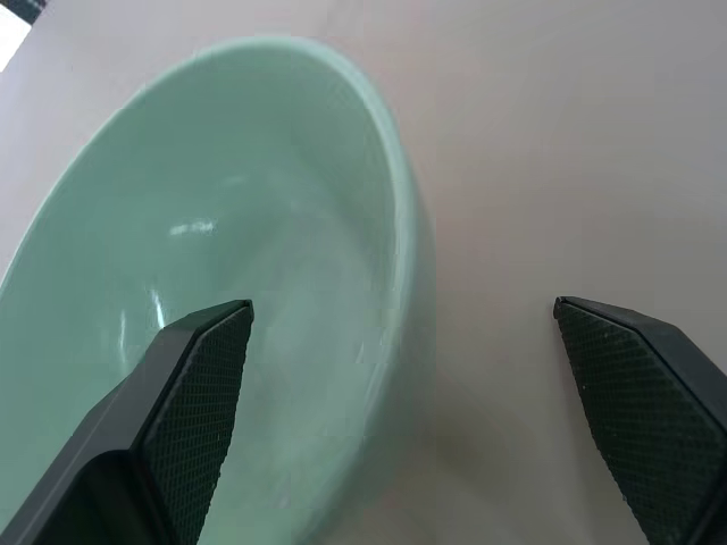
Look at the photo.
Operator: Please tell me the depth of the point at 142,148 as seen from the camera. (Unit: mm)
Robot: Looks like 135 mm.
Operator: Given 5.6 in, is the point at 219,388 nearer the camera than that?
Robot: yes
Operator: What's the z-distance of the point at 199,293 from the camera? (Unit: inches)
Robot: Somewhere near 6.1 in.
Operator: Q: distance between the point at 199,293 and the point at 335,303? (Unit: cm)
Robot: I'd say 5.6 cm.
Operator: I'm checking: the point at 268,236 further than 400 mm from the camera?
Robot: no
